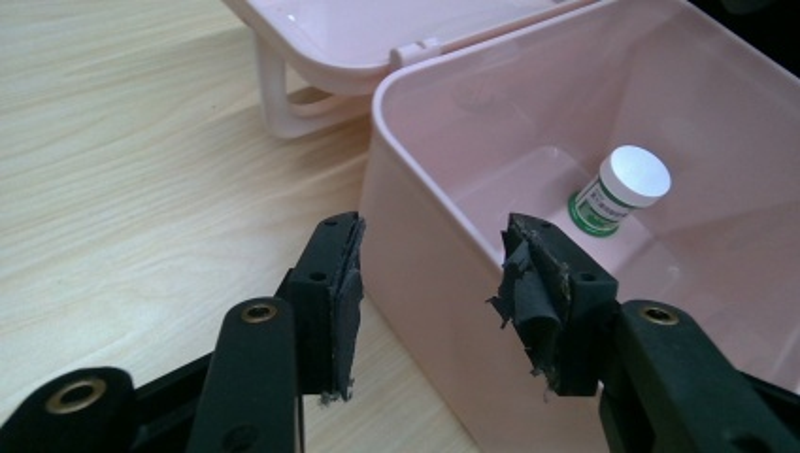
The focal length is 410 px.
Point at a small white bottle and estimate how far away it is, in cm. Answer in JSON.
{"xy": [631, 184], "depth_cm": 24.9}
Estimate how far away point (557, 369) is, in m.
0.077
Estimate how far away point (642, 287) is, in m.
0.280
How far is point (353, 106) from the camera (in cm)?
28.0
